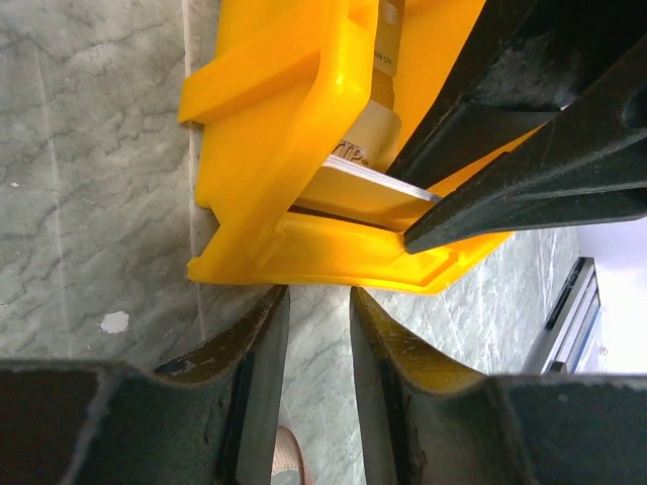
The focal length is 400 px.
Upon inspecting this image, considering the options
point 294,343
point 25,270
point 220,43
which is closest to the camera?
point 25,270

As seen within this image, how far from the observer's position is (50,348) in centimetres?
10.6

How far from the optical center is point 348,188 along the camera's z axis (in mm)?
111

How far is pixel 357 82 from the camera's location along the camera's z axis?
74 millimetres

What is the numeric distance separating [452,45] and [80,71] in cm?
14.3

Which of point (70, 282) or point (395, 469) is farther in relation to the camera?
point (70, 282)

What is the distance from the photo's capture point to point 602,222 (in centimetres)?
12.7

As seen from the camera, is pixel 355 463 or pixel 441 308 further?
pixel 441 308

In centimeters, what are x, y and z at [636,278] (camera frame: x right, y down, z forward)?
(40.8, 4.3, 50.9)

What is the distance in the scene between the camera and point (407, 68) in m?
0.19

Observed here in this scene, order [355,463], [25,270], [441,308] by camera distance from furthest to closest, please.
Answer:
[441,308] → [355,463] → [25,270]

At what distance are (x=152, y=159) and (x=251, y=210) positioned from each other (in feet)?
0.18

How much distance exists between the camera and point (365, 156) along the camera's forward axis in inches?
6.93

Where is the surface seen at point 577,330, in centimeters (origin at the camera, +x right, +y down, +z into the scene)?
(30.6, 10.3, 47.0)

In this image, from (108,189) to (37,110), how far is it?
0.03 meters

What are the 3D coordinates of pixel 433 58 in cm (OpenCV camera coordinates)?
(5.0, -8.4, 17.7)

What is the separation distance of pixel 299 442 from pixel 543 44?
166 millimetres

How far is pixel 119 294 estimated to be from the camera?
118mm

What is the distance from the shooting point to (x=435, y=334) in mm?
245

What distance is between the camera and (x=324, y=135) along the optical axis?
8.0 centimetres

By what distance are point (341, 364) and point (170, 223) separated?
103mm

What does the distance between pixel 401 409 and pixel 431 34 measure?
0.560ft
